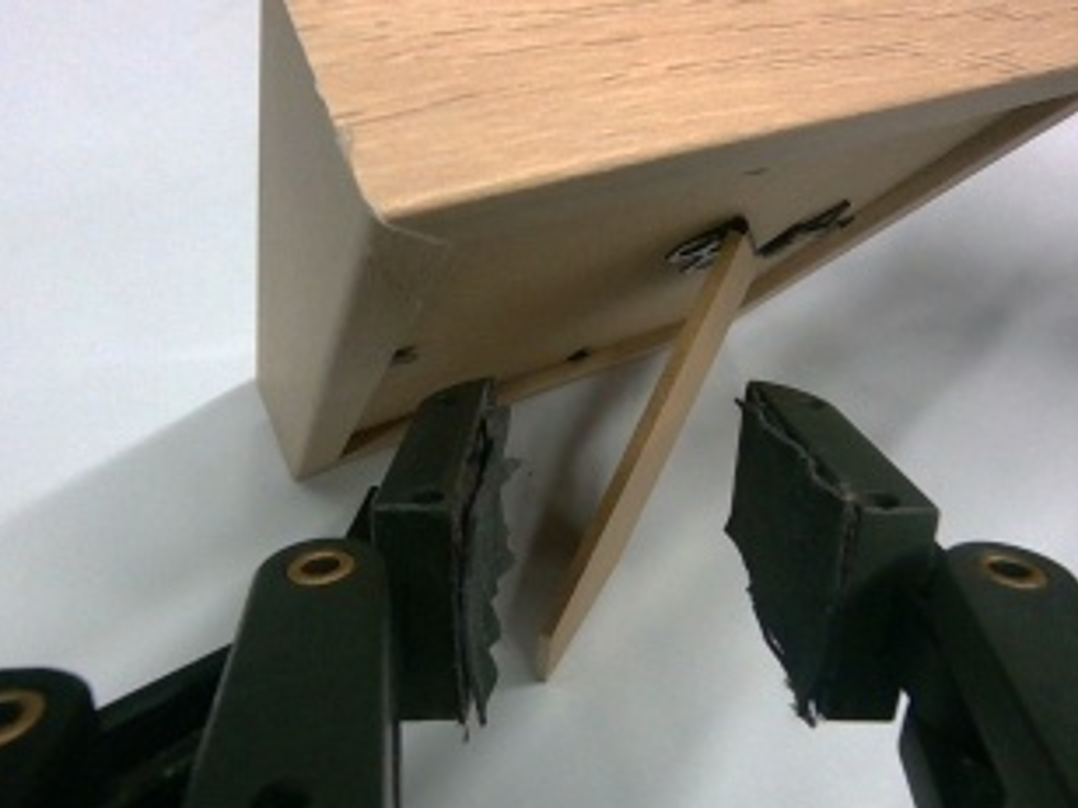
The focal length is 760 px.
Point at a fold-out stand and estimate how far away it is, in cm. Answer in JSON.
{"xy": [722, 295], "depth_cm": 11.4}
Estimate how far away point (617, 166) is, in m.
0.067
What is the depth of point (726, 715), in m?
0.151
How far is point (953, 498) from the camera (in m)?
0.192
